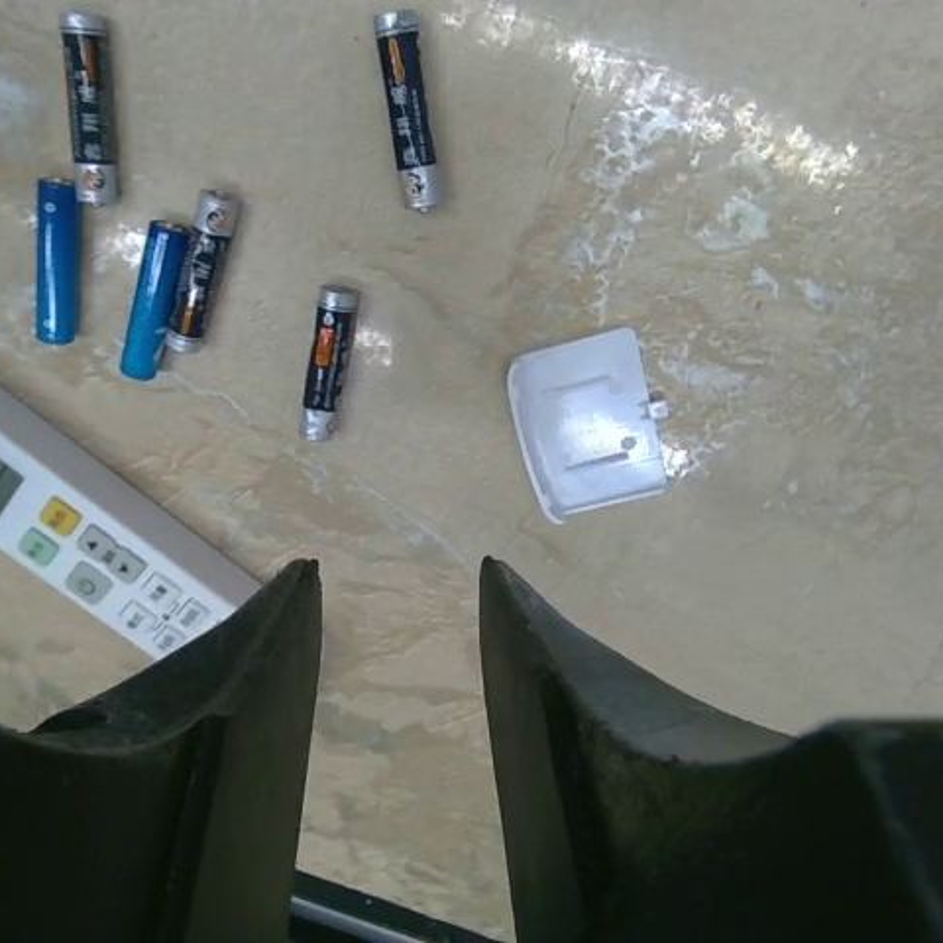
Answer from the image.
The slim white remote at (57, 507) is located 12.2 cm from the end effector's fingertips.
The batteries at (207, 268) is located 10.0 cm from the end effector's fingertips.
